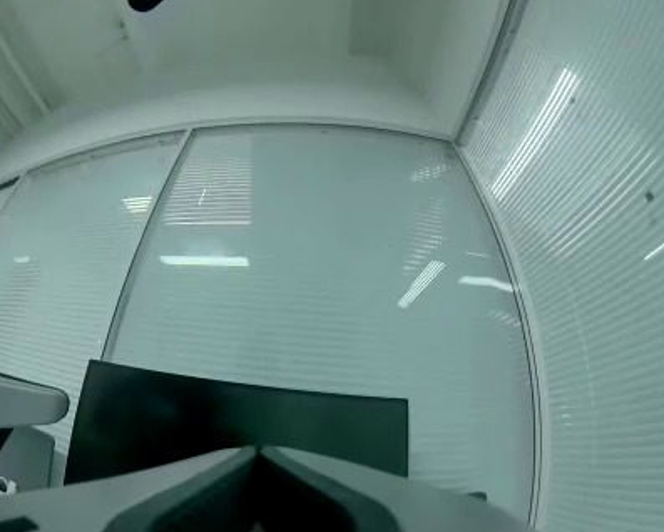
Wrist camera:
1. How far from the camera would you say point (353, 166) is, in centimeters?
101.6
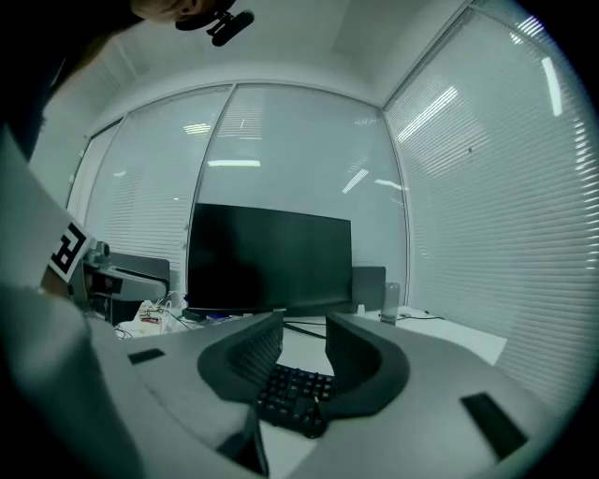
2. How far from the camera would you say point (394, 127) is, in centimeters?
81.5
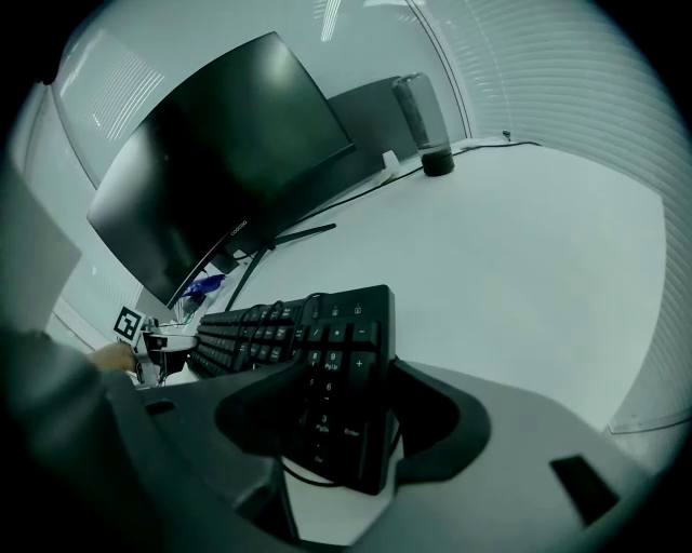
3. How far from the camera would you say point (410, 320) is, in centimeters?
13.9
